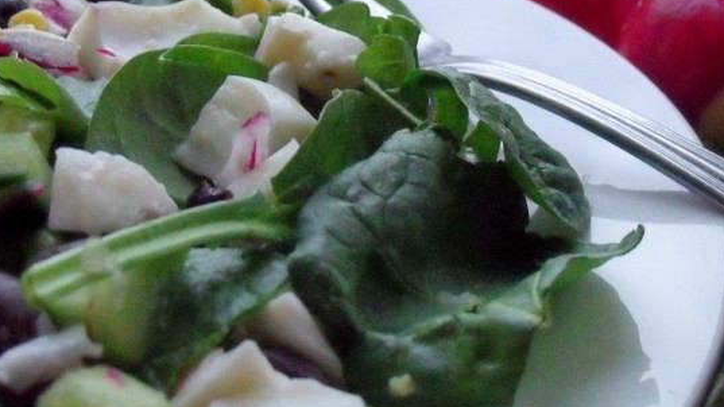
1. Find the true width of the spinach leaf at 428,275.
38 millimeters
